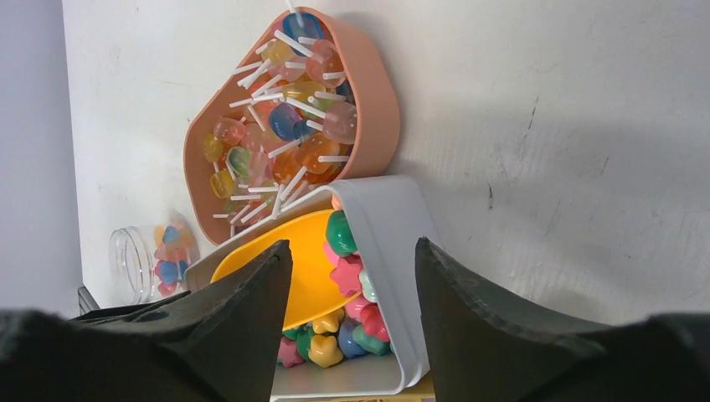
Question: Please say if the scoop is on the left or right of the tool.
Answer: Left

Question: How far does the hand need to go straight ahead to be even with the jar?
Answer: 11.7 cm

Question: The jar is to the right of the end effector, true? True or false?
Answer: False

Question: What is the forward (approach-axis) distance from the jaw tips to the scoop?
Answer: 1.5 cm

